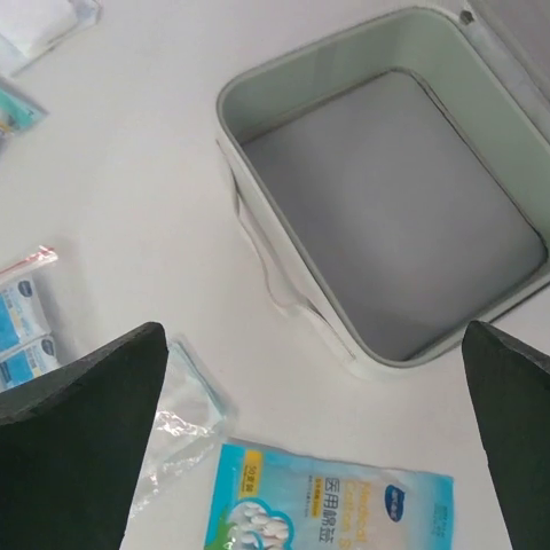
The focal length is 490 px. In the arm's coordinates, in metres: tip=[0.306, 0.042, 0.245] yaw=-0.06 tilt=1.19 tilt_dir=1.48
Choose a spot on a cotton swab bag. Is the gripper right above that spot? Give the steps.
Cotton swab bag: at (329, 504)
Spot straight below the gripper: (288, 390)
Error right in the picture ≈ 0.030 m
Error up in the picture ≈ -0.079 m
Picture right, in the arm's axes = (cos(yaw), sin(yaw)) = (cos(-0.06), sin(-0.06)) = (0.998, -0.060)
Picture up, in the arm's axes = (-sin(yaw), cos(yaw)) = (0.060, 0.998)
Move = error right × picture right + error up × picture up = 0.030 × (0.998, -0.060) + (-0.079) × (0.060, 0.998) = (0.025, -0.081) m
Goal = tip + move = (0.306, 0.042) + (0.025, -0.081) = (0.331, -0.039) m
Distance to move = √(0.025² + (-0.081)²) = 0.085 m
Lined up (within 0.02 m)? 0.085 ≥ 0.02, so no
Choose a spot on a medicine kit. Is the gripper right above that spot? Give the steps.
Medicine kit: at (392, 219)
Spot straight below the gripper: (288, 390)
Error right in the picture ≈ 0.086 m
Error up in the picture ≈ 0.143 m
Picture right, in the arm's axes = (cos(yaw), sin(yaw)) = (cos(-0.06), sin(-0.06)) = (0.998, -0.060)
Picture up, in the arm's axes = (-sin(yaw), cos(yaw)) = (0.060, 0.998)
Move = error right × picture right + error up × picture up = 0.086 × (0.998, -0.060) + 0.143 × (0.060, 0.998) = (0.094, 0.138) m
Goal = tip + move = (0.306, 0.042) + (0.094, 0.138) = (0.400, 0.180) m
Distance to move = √(0.094² + 0.138²) = 0.167 m
Lined up (within 0.02 m)? 0.167 ≥ 0.02, so no
